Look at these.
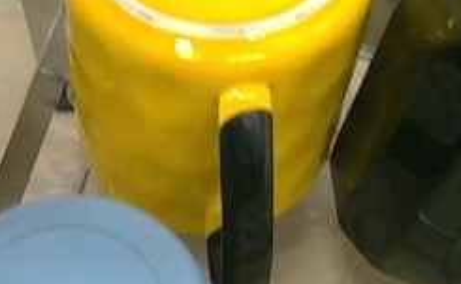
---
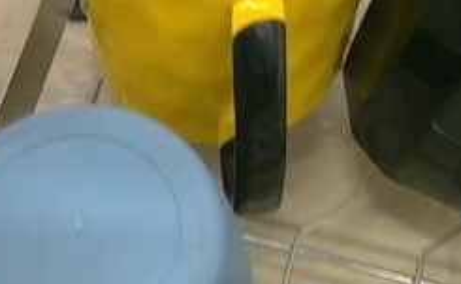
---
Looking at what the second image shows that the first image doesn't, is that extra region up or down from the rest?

down

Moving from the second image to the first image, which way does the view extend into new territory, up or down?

up

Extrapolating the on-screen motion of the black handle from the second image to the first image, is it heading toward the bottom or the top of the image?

the bottom

